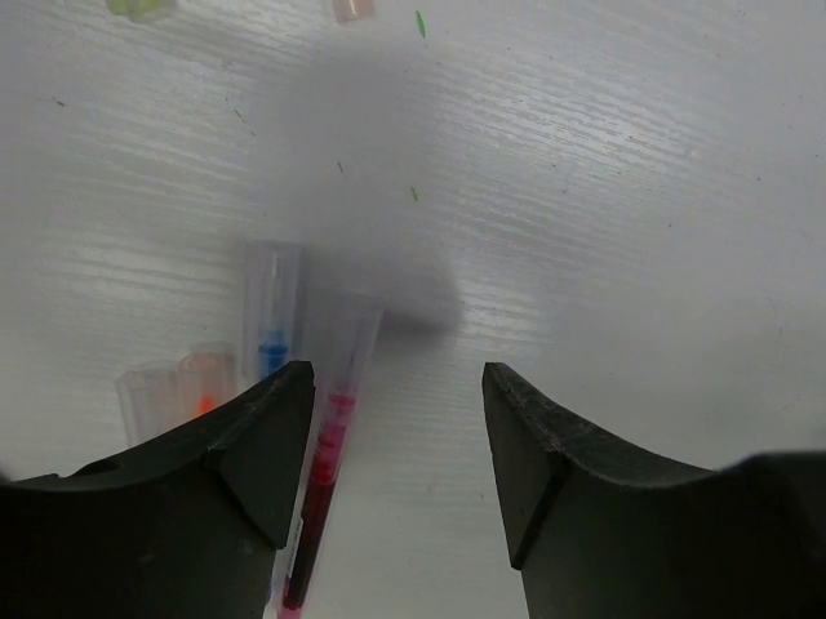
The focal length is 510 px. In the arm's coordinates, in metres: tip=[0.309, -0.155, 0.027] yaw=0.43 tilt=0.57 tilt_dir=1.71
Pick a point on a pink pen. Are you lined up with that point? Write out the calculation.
Pink pen: pixel (363, 316)
Where the gripper would land: (389, 350)
Error right in the picture ~ -0.008 m
Error up in the picture ~ 0.013 m
Picture right, in the arm's axes = (cos(yaw), sin(yaw)) = (cos(0.43), sin(0.43)) = (0.909, 0.417)
Picture up, in the arm's axes = (-sin(yaw), cos(yaw)) = (-0.417, 0.909)
Move = error right * picture right + error up * picture up = -0.008 * (0.909, 0.417) + 0.013 * (-0.417, 0.909) = (-0.013, 0.008) m
Target = tip + move = (0.309, -0.155) + (-0.013, 0.008) = (0.296, -0.147) m
Distance to move = sqrt((-0.013)**2 + 0.008**2) = 0.015 m
Lined up (within 0.02 m)? 0.015 < 0.02, so yes
